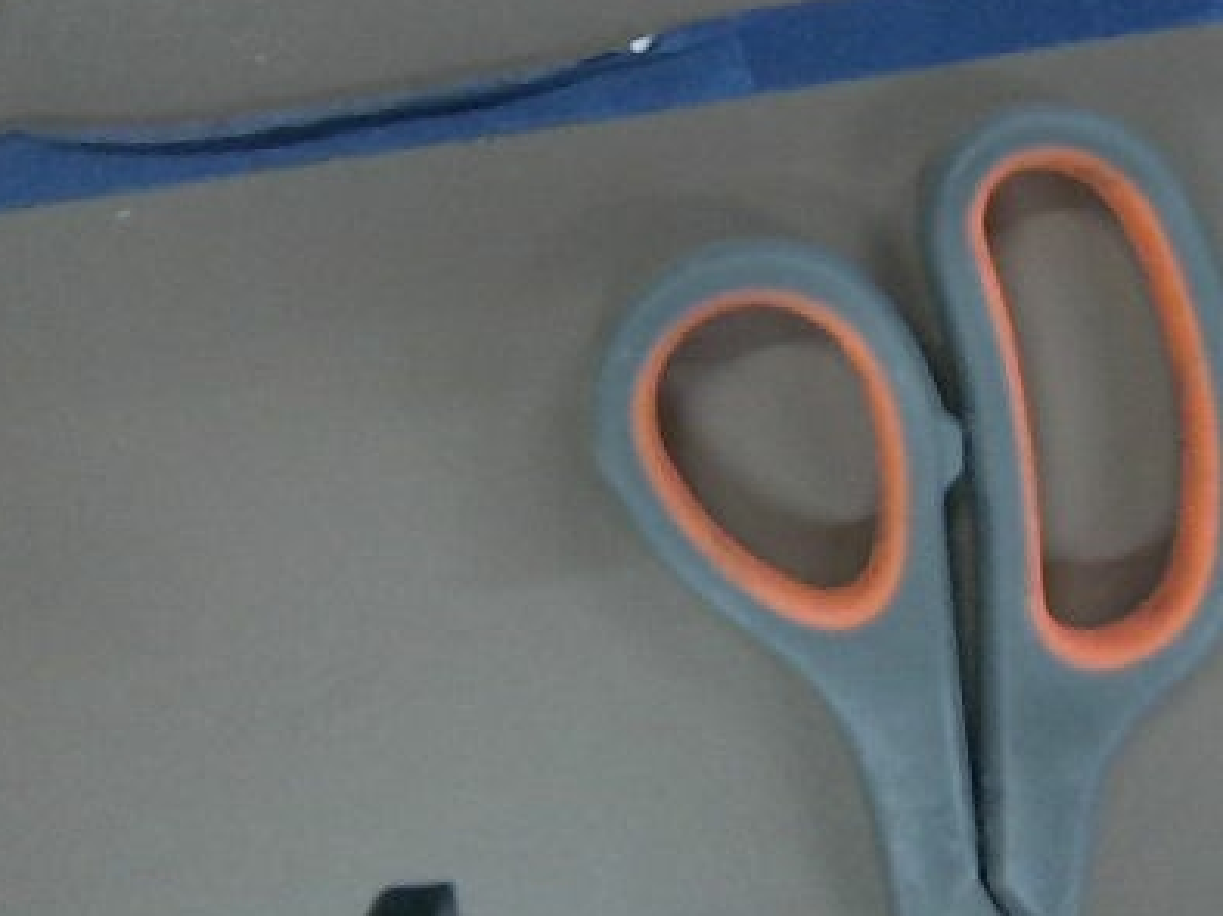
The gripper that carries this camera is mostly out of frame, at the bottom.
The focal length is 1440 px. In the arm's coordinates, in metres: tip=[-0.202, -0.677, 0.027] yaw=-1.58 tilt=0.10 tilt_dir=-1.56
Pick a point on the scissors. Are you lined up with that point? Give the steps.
Scissors: at (994, 846)
Where the gripper would land: (862, 829)
Gap right in the image ≈ 0.016 m
Gap up in the image ≈ -0.003 m
Image right, in the arm's axes = (cos(yaw), sin(yaw)) = (cos(-1.58), sin(-1.58)) = (-0.009, -1.000)
Image up, in the arm's axes = (-sin(yaw), cos(yaw)) = (1.000, -0.009)
Move = gap right × image right + gap up × image up = 0.016 × (-0.009, -1.000) + (-0.003) × (1.000, -0.009) = (-0.003, -0.016) m
Goal = tip + move = (-0.202, -0.677) + (-0.003, -0.016) = (-0.205, -0.693) m
Length of the move = √((-0.003)² + (-0.016)²) = 0.016 m
Lined up (within 0.02 m)? 0.016 < 0.02, so yes
